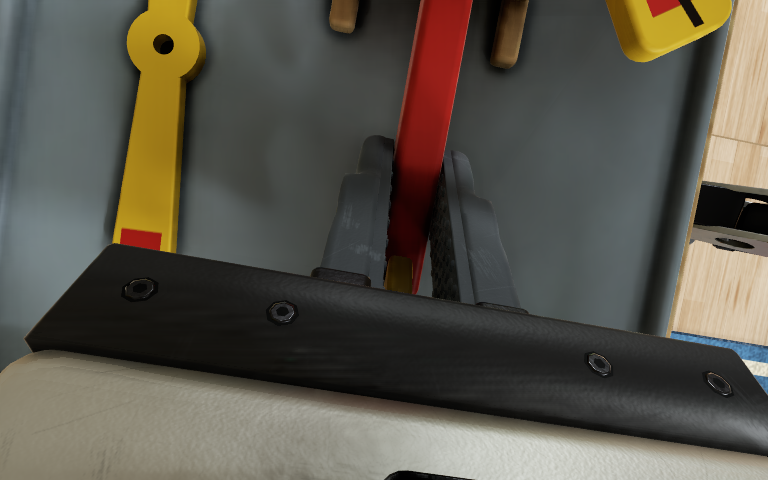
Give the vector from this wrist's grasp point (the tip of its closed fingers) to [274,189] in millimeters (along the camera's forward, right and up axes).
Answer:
(48, -64, -2)

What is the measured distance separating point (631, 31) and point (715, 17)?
0.021m

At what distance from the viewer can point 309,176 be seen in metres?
0.199

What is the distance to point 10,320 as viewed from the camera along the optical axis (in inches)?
7.58

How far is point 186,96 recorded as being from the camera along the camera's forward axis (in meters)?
0.193

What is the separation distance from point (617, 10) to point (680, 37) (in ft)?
0.056

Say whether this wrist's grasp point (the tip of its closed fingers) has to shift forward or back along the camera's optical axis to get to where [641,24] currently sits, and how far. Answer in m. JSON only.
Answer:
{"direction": "back", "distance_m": 0.048}

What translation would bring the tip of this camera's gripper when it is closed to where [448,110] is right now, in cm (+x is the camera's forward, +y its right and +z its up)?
(-1.8, 1.1, 1.5)

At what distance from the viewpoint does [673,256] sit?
0.204 m

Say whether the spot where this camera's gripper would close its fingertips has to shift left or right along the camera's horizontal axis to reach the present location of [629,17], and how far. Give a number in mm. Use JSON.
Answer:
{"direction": "right", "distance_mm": 53}

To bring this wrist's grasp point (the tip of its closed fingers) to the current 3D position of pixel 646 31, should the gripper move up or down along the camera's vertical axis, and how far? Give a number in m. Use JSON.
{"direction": "up", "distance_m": 0.026}

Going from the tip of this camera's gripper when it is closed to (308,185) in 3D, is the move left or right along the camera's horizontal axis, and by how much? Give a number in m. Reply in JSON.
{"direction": "left", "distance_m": 0.048}

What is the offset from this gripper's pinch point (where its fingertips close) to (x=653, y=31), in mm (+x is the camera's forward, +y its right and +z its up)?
(-47, 58, 26)

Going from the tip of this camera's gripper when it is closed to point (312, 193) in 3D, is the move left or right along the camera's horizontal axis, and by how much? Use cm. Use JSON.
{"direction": "left", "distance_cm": 4.6}

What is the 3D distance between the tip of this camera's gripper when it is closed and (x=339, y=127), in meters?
0.065

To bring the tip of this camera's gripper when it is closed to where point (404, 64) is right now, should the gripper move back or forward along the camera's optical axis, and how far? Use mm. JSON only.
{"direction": "forward", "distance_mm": 49}

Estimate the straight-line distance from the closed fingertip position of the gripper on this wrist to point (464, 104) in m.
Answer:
0.073

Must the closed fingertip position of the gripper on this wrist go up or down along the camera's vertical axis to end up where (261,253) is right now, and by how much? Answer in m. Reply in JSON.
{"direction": "down", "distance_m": 0.034}

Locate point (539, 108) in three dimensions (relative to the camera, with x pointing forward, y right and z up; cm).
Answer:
(20.5, 7.9, 6.7)
